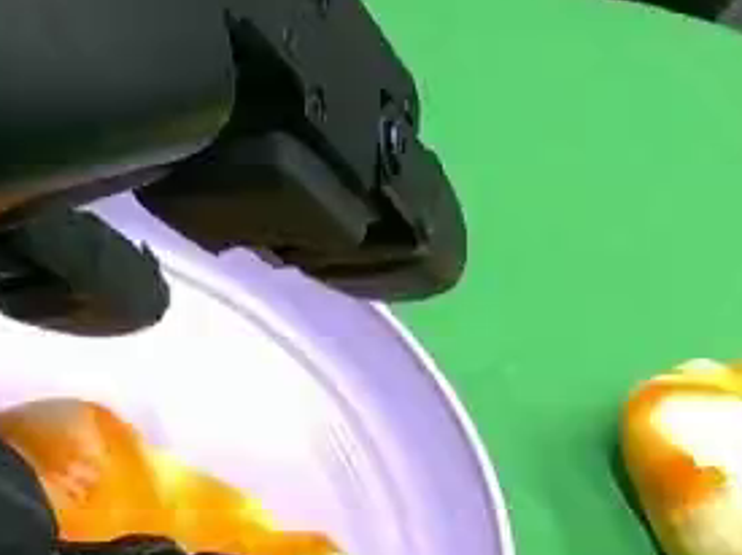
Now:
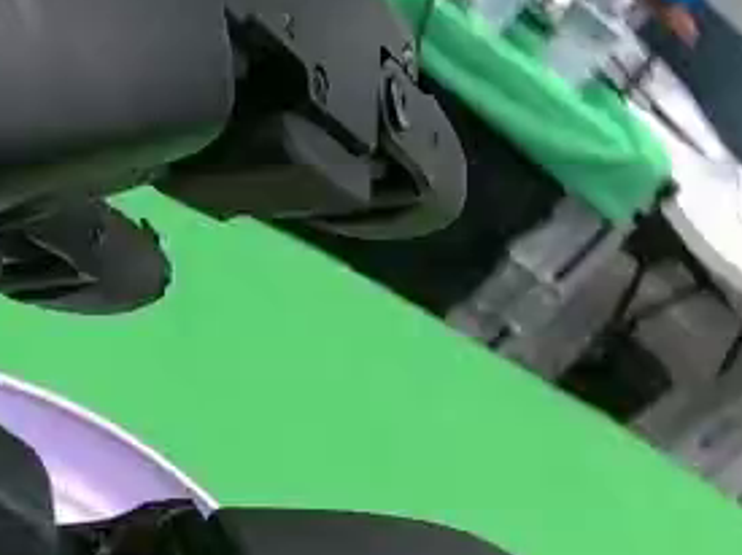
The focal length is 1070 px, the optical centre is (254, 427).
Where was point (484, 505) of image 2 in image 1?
[539, 132]
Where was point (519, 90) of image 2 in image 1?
out of view
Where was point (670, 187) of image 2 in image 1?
out of view
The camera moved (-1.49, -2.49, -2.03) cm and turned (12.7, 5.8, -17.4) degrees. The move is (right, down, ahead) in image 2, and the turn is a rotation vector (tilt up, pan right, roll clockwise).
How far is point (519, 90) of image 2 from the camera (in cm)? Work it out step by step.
Match in image 1: out of view, so can't triangulate
Depth by eye ≈ 85.8 cm
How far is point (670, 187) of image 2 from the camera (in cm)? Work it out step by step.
Match in image 1: out of view, so can't triangulate
Depth by eye ≈ 93.6 cm
